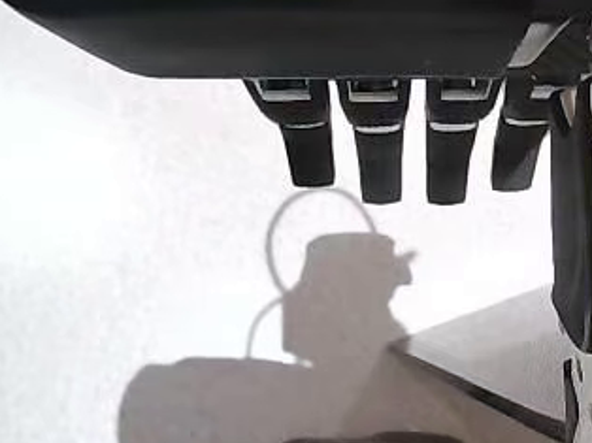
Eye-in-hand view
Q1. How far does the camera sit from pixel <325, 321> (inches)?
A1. 21.7in

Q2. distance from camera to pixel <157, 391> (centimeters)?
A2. 54.4cm

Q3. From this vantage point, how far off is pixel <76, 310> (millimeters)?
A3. 557mm

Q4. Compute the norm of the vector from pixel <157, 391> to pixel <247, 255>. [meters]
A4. 0.135m

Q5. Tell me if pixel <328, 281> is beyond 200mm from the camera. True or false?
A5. true

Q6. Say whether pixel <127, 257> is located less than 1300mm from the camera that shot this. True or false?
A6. true

